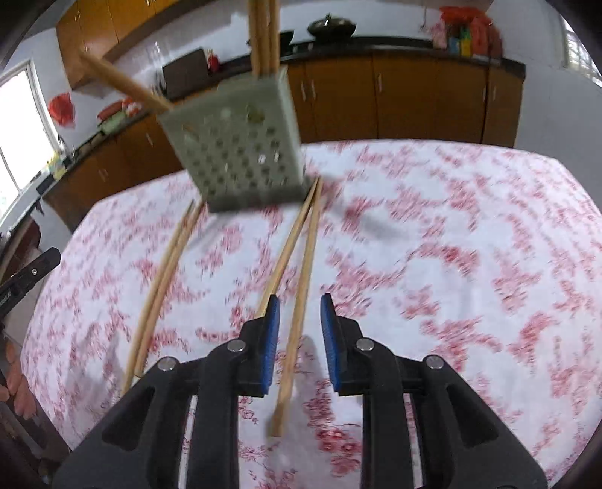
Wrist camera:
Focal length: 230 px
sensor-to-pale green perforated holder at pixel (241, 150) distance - 21.3 centimeters.
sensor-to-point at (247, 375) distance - 6.7 centimeters.
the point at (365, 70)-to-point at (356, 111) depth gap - 20.9 centimeters.
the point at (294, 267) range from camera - 20.0 centimeters.
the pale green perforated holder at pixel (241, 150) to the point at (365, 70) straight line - 122.1 centimeters.
